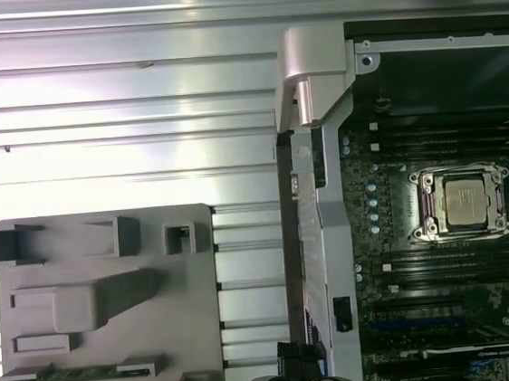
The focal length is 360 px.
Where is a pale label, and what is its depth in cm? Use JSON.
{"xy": [458, 347], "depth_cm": 28.2}
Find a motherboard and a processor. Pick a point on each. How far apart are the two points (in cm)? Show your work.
Motherboard: pixel (386, 227), depth ≈ 35.4 cm
Processor: pixel (465, 202), depth ≈ 35.0 cm
Offset in the image plane ≈ 8.1 cm
Depth offset = 35.4 - 35.0 = 0.4 cm
Distance = sqrt(offset in the image plane^2 + depth offset^2) = sqrt(8.1^2 + 0.4^2) = 8.1 cm
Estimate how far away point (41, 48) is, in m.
0.373
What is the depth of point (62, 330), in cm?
22.1
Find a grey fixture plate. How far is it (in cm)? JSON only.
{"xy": [191, 300], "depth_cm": 36.1}
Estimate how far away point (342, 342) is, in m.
0.200
